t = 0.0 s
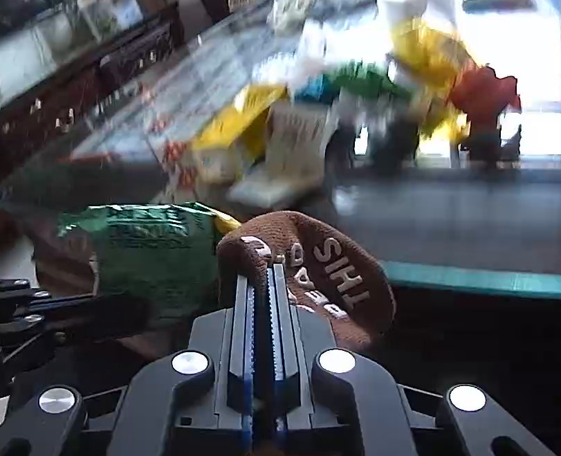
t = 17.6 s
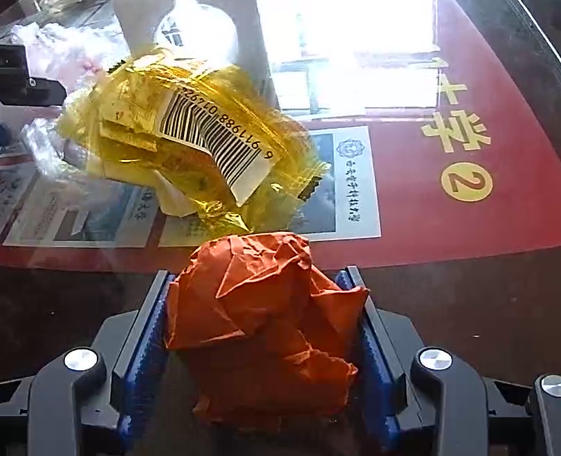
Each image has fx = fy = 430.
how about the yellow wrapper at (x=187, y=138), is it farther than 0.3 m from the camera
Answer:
No.
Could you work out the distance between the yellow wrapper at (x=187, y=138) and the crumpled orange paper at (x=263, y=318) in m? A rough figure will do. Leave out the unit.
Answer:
0.09
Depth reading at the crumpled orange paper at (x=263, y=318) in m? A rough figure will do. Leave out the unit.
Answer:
0.09
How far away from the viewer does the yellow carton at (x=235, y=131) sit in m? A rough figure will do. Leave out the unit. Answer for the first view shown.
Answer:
0.36
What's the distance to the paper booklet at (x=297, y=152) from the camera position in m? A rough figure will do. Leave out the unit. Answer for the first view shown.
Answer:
0.34
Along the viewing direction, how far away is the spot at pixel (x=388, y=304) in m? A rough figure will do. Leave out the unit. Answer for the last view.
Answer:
0.15
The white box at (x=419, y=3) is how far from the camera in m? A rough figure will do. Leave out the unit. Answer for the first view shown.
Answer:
0.38
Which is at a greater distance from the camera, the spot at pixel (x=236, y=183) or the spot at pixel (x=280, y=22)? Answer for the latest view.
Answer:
spot at pixel (x=280, y=22)
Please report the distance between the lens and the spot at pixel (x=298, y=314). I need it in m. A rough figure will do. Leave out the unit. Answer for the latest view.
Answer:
0.10
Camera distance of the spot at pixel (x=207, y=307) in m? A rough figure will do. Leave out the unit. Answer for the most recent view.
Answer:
0.10
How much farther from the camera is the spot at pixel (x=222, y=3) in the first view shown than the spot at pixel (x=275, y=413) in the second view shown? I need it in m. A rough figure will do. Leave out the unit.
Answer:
1.97
